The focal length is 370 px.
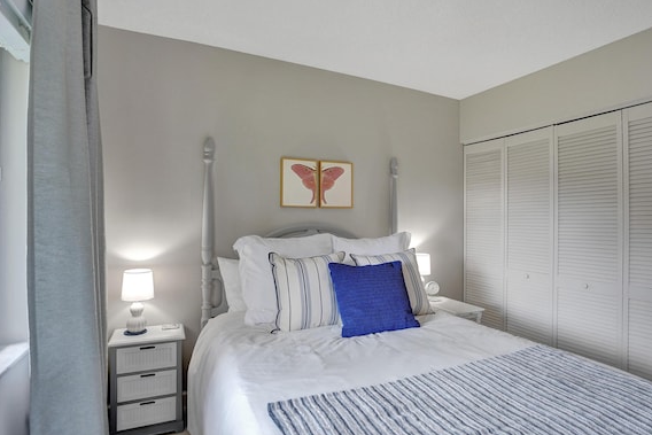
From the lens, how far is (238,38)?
2.53 metres

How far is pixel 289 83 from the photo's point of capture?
2.90 meters

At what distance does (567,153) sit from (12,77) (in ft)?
11.0

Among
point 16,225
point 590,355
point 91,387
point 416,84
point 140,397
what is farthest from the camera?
point 416,84

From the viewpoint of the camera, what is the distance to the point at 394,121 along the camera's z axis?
3.33m

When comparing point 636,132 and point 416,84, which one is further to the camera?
point 416,84

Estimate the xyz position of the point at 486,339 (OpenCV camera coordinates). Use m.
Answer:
(0.86, 0.65, 1.96)

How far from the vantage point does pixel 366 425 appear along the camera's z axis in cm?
112

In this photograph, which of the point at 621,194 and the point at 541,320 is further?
the point at 541,320

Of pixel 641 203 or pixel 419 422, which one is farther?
pixel 641 203

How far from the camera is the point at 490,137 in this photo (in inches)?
135

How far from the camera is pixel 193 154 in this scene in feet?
8.57

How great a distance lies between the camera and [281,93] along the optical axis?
2.87 meters

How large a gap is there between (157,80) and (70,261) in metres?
1.80

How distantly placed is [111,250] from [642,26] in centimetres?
365

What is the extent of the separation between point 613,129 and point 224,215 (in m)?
2.82

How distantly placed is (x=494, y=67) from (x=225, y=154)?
219 cm

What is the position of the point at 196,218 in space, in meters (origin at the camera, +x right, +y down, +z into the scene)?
(-0.90, 0.01, 2.62)

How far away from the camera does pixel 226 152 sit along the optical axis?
2.69 metres

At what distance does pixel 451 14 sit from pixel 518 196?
1.72 m

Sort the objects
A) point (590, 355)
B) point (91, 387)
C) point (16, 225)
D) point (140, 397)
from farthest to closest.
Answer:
point (590, 355), point (140, 397), point (16, 225), point (91, 387)

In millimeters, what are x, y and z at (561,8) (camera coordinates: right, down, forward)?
(1357, -1201, 2083)

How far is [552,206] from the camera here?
2906 mm
